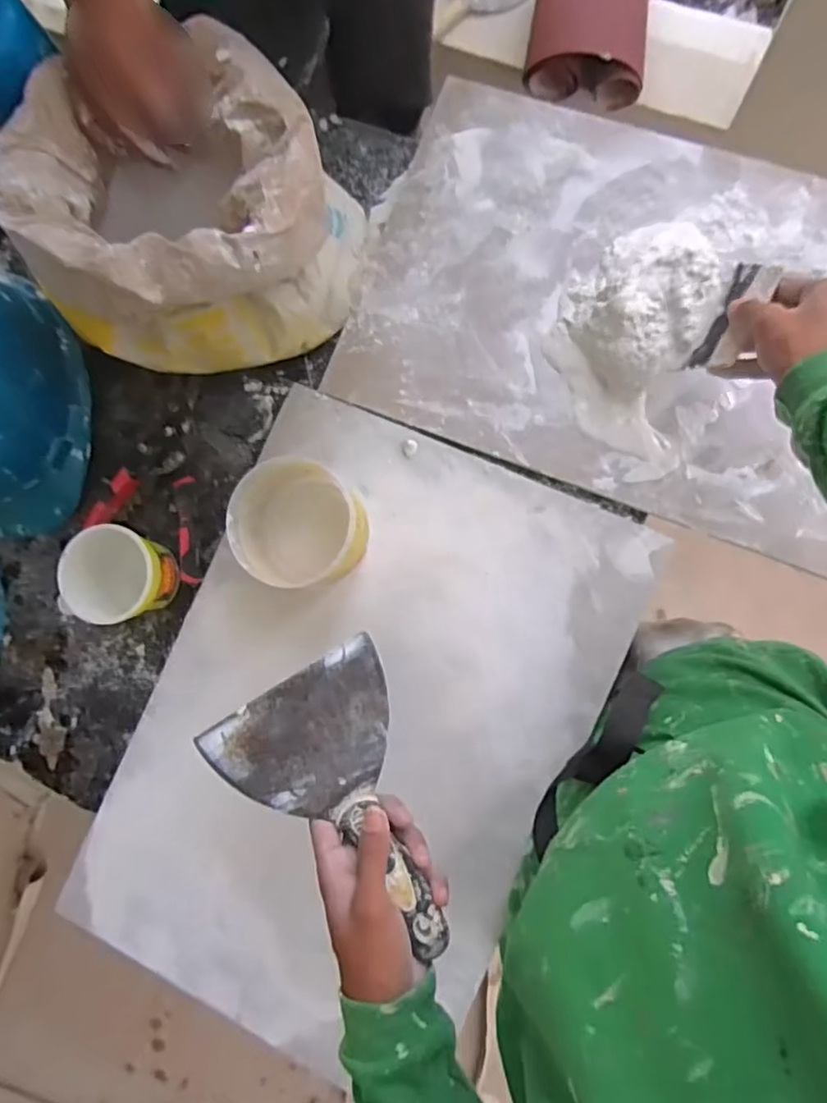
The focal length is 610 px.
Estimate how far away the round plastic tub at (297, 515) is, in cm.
58.9
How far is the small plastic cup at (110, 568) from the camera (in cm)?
61.6
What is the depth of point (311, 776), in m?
0.429
